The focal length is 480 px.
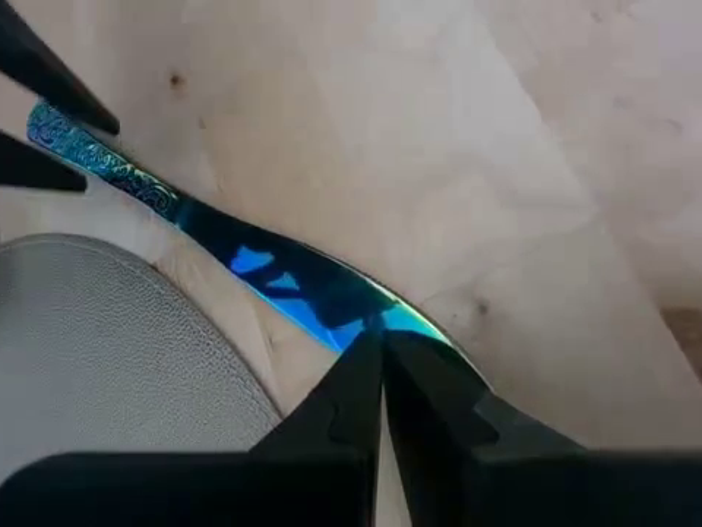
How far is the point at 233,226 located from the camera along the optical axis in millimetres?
142

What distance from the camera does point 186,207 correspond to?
0.153m

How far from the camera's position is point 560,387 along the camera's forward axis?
9.4 cm

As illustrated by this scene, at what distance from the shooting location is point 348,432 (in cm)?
6.1

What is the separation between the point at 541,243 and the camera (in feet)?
0.326

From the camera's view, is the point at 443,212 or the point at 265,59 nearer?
the point at 443,212

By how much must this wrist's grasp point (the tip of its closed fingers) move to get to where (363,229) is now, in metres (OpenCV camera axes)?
(-0.003, -0.028, 0.011)

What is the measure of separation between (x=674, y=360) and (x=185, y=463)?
8.7 cm

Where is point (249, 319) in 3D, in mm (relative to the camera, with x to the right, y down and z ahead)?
(-29, 16, 135)

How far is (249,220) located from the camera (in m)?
0.140

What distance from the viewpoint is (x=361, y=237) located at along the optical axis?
0.120 meters

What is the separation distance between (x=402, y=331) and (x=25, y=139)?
0.213m

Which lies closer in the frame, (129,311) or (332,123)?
(332,123)

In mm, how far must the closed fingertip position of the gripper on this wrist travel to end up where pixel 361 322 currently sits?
9

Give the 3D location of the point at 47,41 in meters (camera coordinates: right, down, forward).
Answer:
(-0.146, -0.106, 0.220)

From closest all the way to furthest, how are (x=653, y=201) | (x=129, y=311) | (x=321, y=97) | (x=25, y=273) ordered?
(x=653, y=201)
(x=321, y=97)
(x=129, y=311)
(x=25, y=273)

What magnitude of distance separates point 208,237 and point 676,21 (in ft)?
0.410

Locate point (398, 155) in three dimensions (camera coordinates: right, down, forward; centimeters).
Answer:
(1.2, -2.7, 11.9)

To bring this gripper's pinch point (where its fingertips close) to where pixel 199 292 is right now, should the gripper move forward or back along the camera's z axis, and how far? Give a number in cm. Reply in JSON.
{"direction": "forward", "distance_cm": 3.6}

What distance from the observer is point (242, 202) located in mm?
142

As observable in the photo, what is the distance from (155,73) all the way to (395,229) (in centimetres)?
11.8

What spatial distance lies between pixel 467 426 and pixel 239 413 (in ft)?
0.278

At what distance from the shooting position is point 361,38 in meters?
0.129

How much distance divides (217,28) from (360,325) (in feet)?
0.377

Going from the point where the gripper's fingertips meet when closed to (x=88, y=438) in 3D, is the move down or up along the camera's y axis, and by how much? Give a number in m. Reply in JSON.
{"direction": "down", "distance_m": 0.043}

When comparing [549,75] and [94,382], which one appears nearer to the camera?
[549,75]

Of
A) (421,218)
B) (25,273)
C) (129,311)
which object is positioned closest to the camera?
(421,218)
